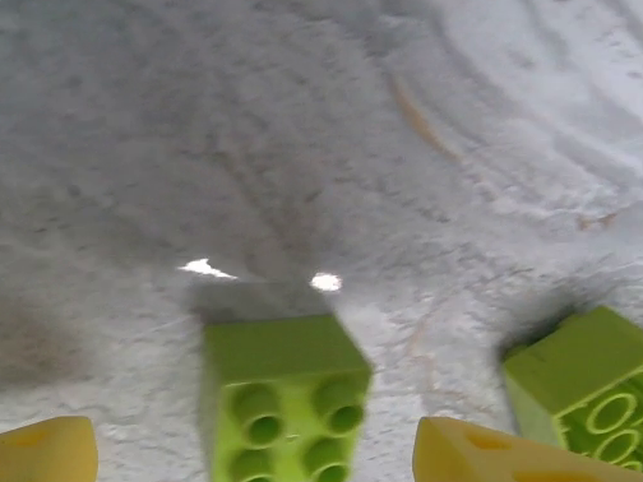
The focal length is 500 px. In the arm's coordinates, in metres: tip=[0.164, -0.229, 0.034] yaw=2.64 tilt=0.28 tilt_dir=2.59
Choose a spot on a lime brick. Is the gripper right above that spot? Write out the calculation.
Lime brick: pixel (586, 385)
Spot straight below the gripper: (252, 440)
Offset right in the image ≈ 0.082 m
Offset up in the image ≈ -0.008 m, ignoring height (the point only appears above the landing spot because of the viewpoint)
Image right, in the arm's axes = (cos(yaw), sin(yaw)) = (cos(2.64), sin(2.64)) = (-0.877, 0.481)
Image up, in the arm's axes = (-sin(yaw), cos(yaw)) = (-0.481, -0.877)
Move = offset right · image right + offset up · image up = 0.082 · (-0.877, 0.481) + (-0.008) · (-0.481, -0.877) = (-0.068, 0.046) m
New position = tip + move = (0.164, -0.229) + (-0.068, 0.046) = (0.096, -0.183) m
Length of the move = √((-0.068)² + 0.046²) = 0.082 m
Lined up (within 0.02 m)? 0.082 ≥ 0.02, so no
